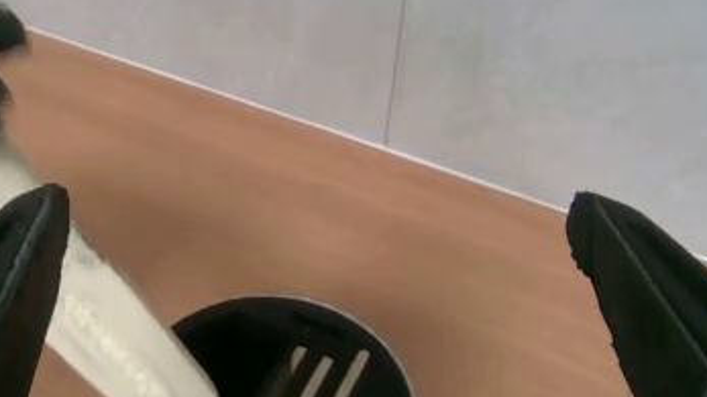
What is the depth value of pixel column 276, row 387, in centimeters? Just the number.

31.9

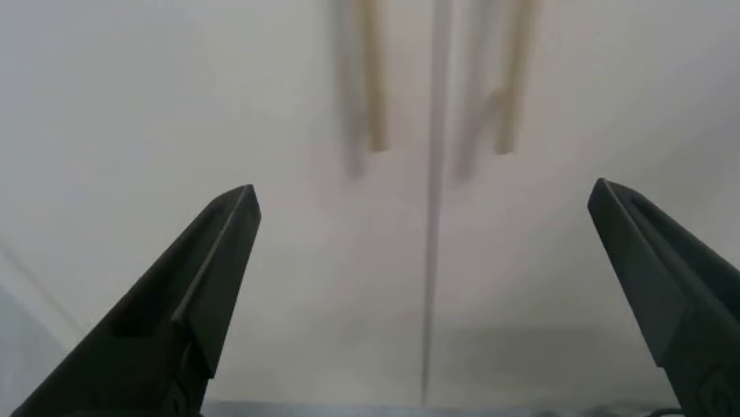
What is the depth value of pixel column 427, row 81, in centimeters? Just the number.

27.7

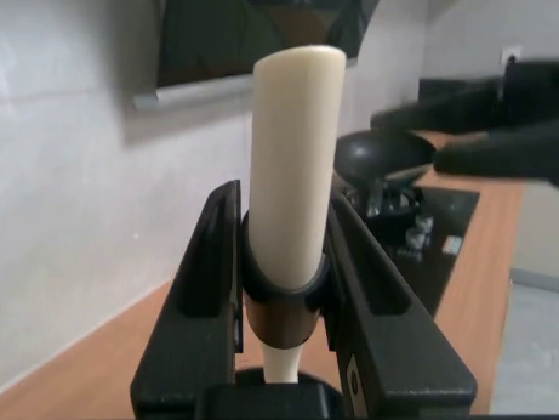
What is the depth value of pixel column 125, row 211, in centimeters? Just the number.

72.4

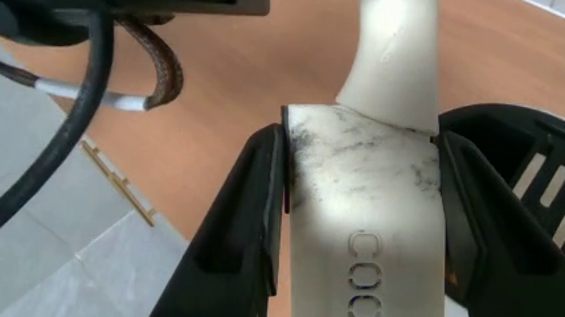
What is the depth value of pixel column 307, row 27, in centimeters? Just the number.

69.2

